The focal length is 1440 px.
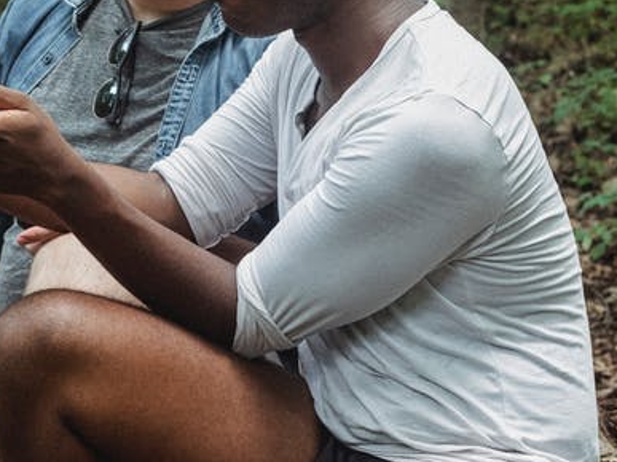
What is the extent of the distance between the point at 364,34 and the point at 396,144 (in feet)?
0.98

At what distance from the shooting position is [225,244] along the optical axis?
2893 millimetres

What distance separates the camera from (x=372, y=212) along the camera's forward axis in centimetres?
227

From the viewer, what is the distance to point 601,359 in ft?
16.7

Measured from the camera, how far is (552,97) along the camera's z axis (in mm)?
6619

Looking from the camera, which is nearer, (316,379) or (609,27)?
(316,379)

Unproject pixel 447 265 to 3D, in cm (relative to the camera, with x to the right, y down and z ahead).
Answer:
(23, 6, 242)

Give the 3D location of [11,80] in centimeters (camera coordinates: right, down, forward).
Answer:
(-68, -34, 337)

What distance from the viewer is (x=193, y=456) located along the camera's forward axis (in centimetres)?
234

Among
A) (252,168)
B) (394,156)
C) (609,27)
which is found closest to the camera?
(394,156)

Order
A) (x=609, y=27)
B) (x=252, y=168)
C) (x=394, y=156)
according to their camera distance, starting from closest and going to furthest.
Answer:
(x=394, y=156), (x=252, y=168), (x=609, y=27)

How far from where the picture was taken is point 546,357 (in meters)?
2.45

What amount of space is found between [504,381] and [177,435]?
1.82 ft

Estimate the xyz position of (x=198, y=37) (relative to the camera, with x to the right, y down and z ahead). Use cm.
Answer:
(-24, -42, 315)

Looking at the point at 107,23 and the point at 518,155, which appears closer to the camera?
the point at 518,155

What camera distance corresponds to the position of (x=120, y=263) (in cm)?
235

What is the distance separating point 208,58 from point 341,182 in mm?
949

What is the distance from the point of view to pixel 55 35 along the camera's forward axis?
10.8 feet

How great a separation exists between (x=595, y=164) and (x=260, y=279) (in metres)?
4.02

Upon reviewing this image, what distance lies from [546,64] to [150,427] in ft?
16.1

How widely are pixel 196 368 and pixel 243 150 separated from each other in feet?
2.06

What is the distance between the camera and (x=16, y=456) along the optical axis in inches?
92.2

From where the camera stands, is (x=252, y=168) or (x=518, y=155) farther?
(x=252, y=168)
